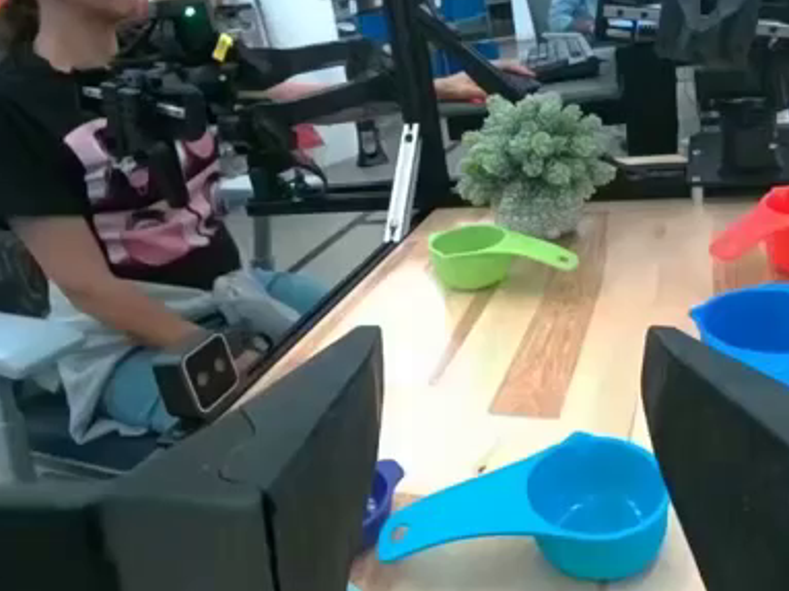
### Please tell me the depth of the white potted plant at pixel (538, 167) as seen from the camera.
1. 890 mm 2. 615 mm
2

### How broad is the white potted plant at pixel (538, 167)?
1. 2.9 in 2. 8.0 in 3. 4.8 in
3

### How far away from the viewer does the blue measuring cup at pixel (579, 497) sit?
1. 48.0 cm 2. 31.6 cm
2

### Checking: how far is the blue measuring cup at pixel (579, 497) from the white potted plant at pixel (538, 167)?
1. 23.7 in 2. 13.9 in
2

